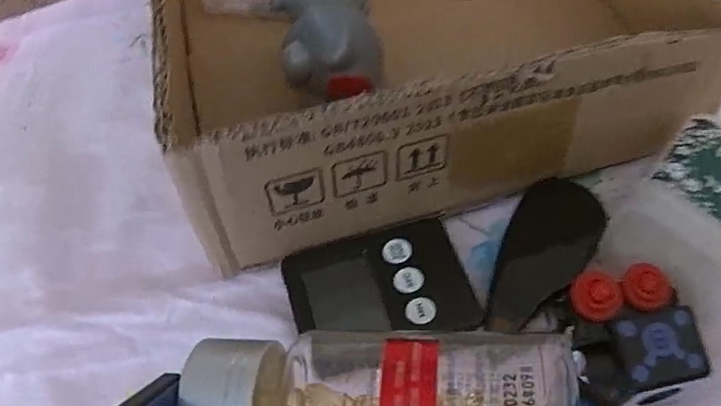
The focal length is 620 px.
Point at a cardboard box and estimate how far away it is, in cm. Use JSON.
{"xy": [574, 70], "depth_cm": 21.0}
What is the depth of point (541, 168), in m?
0.253
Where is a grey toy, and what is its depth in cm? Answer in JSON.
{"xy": [330, 48], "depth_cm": 23.0}
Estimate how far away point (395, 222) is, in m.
0.253
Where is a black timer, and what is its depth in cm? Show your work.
Pixel: (403, 275)
Opposite edges: (292, 313), (464, 270)
Apparent size = sqrt((464 - 292)^2 + (313 - 270)^2) = 177 px
Physical size: about 6.8 cm
Depth = focal length * physical size / apparent size = 620 * 6.8 / 177 = 23.8 cm
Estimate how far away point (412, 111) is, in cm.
20.2
